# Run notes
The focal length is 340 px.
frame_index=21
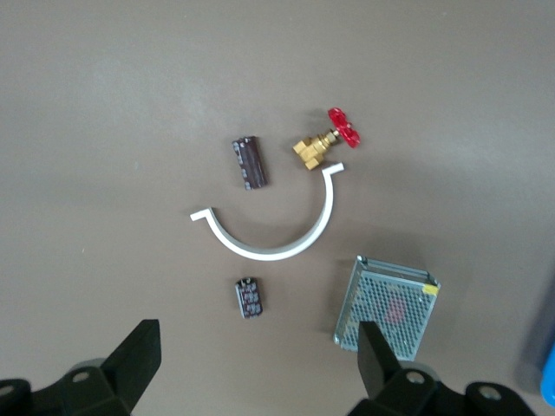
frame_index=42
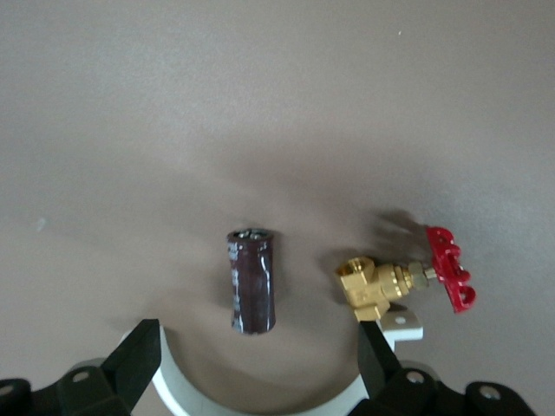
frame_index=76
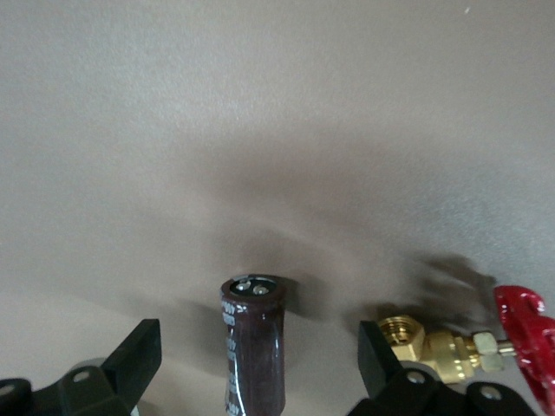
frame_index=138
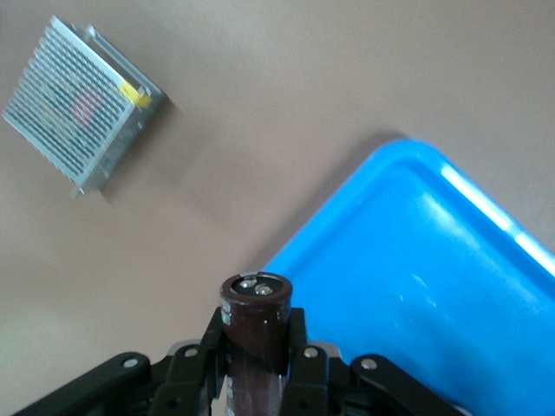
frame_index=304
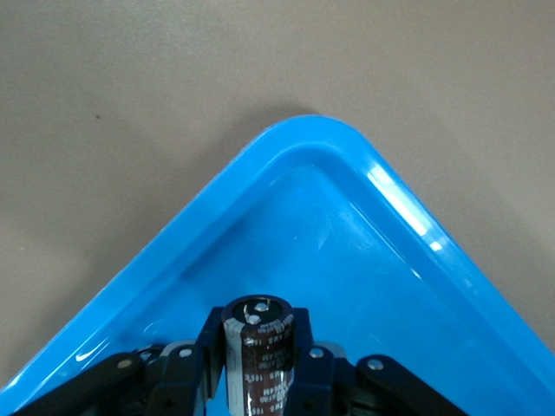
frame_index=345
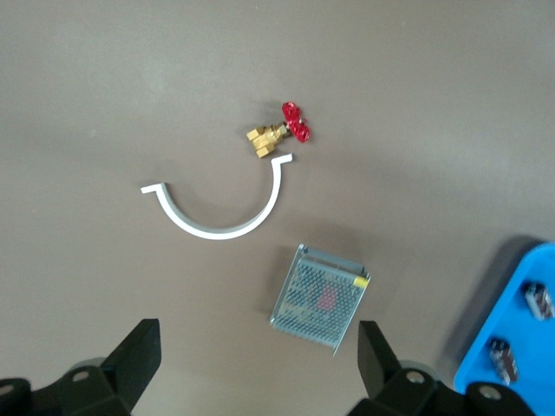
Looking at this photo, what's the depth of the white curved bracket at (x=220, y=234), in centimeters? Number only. 44.8
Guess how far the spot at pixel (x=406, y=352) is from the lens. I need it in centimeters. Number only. 51.9
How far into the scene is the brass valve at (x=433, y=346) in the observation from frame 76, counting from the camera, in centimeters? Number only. 14.7
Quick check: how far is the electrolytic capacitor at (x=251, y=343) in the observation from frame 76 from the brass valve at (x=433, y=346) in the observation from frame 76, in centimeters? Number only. 8.0
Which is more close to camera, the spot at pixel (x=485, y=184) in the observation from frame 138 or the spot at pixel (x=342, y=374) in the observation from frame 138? spot at pixel (x=342, y=374) in the observation from frame 138
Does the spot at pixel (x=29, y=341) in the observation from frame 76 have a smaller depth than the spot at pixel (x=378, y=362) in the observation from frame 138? no
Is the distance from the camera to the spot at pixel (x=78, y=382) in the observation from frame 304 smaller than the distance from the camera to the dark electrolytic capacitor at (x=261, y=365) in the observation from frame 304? yes
